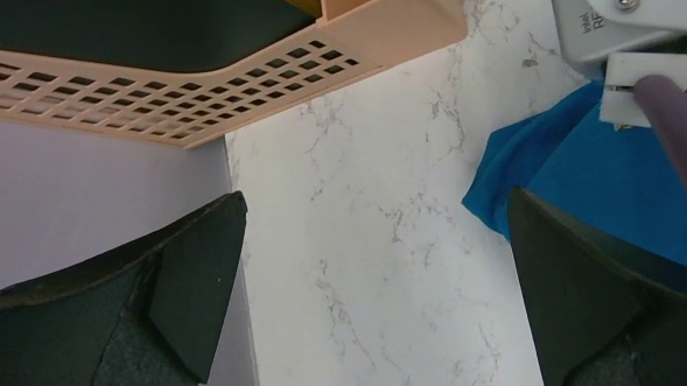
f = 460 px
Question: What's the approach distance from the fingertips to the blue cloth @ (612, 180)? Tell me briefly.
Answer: Close to 2.4 inches.

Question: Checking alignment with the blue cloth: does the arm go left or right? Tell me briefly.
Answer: Right!

